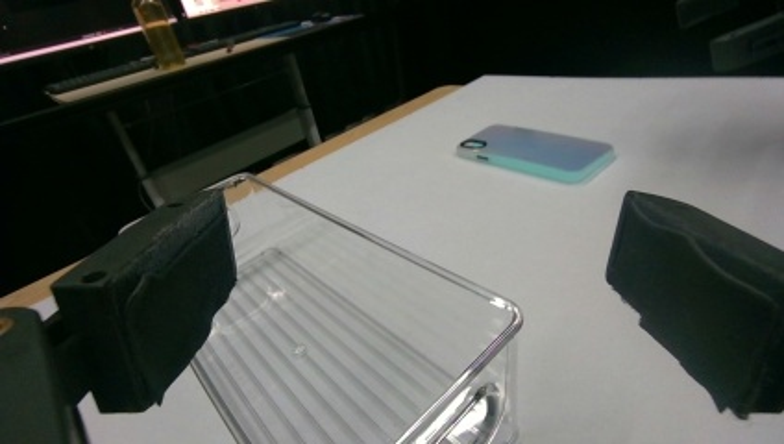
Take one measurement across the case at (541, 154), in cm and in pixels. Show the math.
Actual span ≈ 14.5 cm
Edge pixels: (466, 140), (606, 167)
Span in pixels = sqrt((606 - 466)^2 + (167 - 140)^2) = 143 px
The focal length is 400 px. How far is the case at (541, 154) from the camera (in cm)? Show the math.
Depth = focal length * actual span / span in pixels = 400 * 14.5 / 143 = 40.6 cm
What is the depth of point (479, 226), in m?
0.323
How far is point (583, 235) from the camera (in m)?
0.288
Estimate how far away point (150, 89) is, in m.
0.981
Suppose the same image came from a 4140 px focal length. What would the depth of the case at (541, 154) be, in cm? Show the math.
Depth = focal length * actual span / span in pixels = 4140 * 14.5 / 143 = 419.8 cm
